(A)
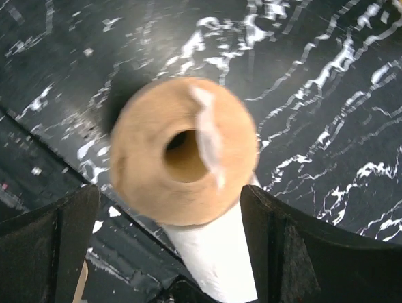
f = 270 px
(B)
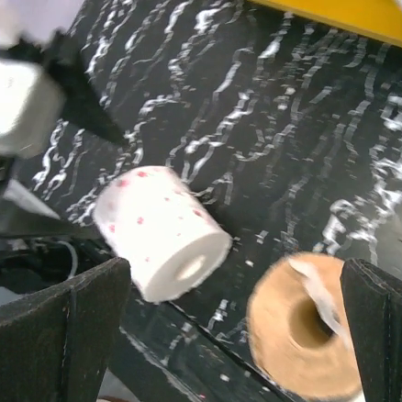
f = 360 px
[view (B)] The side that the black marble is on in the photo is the right.
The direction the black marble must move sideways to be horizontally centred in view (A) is left.
